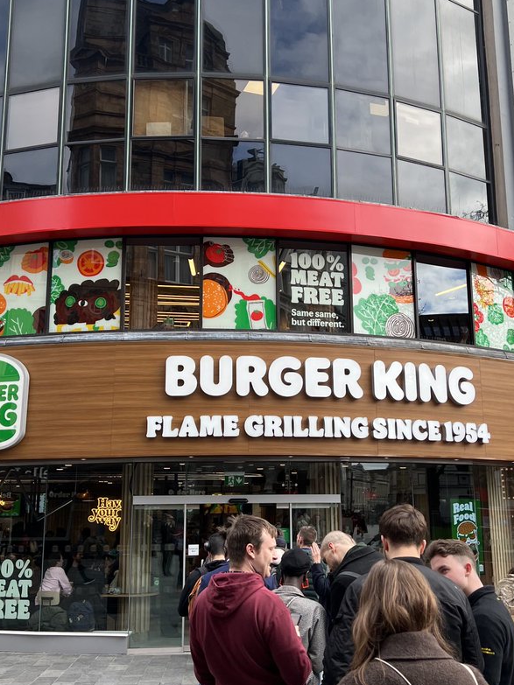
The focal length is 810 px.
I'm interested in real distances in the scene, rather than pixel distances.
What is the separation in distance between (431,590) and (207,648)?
5.86ft

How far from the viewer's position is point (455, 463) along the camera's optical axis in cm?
1598

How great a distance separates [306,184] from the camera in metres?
15.6

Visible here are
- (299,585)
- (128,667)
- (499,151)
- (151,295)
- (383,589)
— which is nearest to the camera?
(383,589)

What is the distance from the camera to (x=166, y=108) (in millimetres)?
15529

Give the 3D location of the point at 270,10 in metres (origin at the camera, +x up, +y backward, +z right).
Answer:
(6.65, -16.14, 0.26)

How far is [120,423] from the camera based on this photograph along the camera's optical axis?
45.9 feet

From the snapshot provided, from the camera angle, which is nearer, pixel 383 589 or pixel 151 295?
pixel 383 589

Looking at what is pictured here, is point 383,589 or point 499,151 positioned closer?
point 383,589

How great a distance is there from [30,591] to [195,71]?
10164mm

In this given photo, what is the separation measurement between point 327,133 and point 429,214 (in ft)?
8.51

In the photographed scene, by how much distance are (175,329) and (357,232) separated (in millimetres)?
3904

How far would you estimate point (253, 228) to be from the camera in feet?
48.7

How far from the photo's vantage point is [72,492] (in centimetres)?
1466

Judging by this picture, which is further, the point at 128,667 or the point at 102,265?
the point at 102,265

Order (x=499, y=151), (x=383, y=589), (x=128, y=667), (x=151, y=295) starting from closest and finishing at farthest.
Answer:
(x=383, y=589)
(x=128, y=667)
(x=151, y=295)
(x=499, y=151)

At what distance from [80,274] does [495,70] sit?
10.7 meters

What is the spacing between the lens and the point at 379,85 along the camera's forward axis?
16567mm

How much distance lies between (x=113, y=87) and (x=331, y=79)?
14.2 feet

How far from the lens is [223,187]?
15.3m

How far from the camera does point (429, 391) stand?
1510 centimetres

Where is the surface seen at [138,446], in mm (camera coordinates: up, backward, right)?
(-1791, -13911, -2031)

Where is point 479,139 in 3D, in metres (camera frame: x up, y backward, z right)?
(4.59, -18.10, 5.02)
